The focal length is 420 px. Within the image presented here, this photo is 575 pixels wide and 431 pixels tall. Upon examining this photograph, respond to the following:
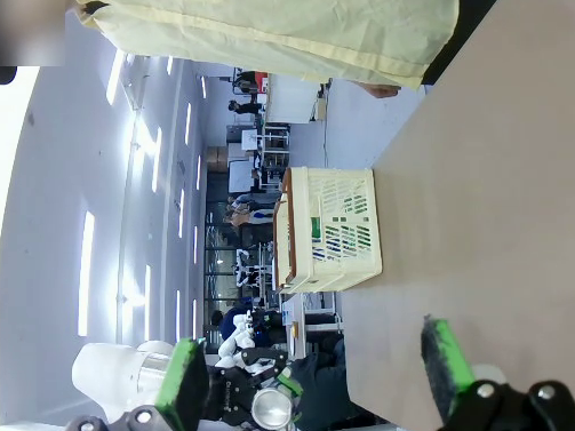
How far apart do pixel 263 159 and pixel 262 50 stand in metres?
4.30

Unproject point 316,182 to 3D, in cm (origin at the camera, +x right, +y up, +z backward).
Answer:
(5.8, 6.8, -84.8)

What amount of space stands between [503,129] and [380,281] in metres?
0.51

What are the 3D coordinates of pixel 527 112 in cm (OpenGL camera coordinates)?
(24.9, 11.0, -37.7)

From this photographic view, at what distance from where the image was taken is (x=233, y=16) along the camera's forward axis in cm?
56.8

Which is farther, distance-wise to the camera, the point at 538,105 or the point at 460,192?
the point at 460,192

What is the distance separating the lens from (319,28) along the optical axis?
1.918 ft

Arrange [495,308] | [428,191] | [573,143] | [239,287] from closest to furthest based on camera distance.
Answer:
1. [573,143]
2. [495,308]
3. [428,191]
4. [239,287]

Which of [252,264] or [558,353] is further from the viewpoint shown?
[252,264]

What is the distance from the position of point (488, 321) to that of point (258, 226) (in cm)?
449.0

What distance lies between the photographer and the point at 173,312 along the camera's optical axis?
4652mm

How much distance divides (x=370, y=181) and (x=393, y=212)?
122 millimetres

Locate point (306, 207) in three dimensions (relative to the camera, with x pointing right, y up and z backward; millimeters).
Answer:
(38, 16, -824)

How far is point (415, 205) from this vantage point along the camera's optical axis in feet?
2.24

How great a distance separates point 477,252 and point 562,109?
223 mm

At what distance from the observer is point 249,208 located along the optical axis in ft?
16.04

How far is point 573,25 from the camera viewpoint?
0.944ft

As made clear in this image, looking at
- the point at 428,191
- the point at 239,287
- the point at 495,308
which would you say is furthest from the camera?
the point at 239,287

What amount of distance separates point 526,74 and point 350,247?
1.662ft

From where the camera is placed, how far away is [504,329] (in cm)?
41.8

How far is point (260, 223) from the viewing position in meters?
4.90

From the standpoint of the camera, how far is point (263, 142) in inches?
192.62

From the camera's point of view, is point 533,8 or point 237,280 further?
point 237,280
